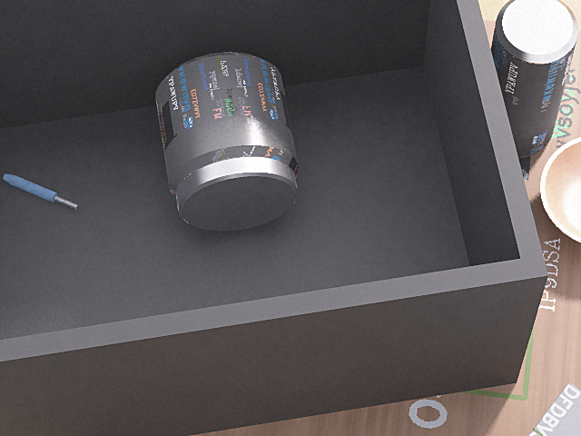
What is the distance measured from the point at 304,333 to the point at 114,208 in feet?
0.796

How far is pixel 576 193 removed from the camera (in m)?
1.225

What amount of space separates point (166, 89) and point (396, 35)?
0.167 metres

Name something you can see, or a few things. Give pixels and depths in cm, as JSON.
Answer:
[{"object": "can", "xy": [533, 66], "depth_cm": 112.9}]

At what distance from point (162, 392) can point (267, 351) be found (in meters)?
0.076

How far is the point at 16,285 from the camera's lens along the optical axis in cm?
119.8

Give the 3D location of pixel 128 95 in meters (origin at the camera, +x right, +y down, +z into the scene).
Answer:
(-0.113, -0.085, 1.241)

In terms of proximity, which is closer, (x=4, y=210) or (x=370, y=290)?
(x=370, y=290)

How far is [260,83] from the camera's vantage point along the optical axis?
3.860ft

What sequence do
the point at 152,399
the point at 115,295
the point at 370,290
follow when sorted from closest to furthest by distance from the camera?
the point at 370,290, the point at 152,399, the point at 115,295

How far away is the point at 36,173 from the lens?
123.6 cm

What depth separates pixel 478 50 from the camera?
42.61 inches

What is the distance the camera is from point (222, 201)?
116.7cm

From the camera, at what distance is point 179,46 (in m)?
1.196

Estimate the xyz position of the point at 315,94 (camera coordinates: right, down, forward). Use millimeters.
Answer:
(18, -88, 1263)

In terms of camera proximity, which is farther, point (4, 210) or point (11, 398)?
point (4, 210)

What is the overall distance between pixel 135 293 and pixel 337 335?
202 millimetres

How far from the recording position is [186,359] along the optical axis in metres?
1.036
